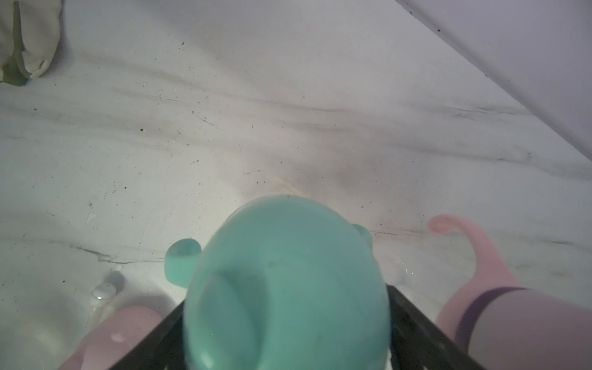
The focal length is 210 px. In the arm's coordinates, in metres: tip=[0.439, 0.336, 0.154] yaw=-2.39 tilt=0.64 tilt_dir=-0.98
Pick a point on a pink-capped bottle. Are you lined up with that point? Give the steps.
Pink-capped bottle: pixel (512, 326)
Where the gripper would land, going straight down: (278, 253)
Offset right in the picture: about 0.093 m
Offset up in the picture: about -0.009 m
Picture right, in the arm's axes = (cos(yaw), sin(yaw)) = (cos(-2.39), sin(-2.39)) = (-0.731, -0.683)
Picture up, in the arm's axes = (-sin(yaw), cos(yaw)) = (0.683, -0.731)
Move = offset right * picture right + offset up * picture up = 0.093 * (-0.731, -0.683) + (-0.009) * (0.683, -0.731) = (-0.074, -0.057) m
New position = tip + move = (0.439, 0.336) + (-0.074, -0.057) = (0.365, 0.279) m
Length of the move = sqrt((-0.074)^2 + (-0.057)^2) = 0.093 m
Lined up (within 0.02 m)? 0.093 >= 0.02, so no
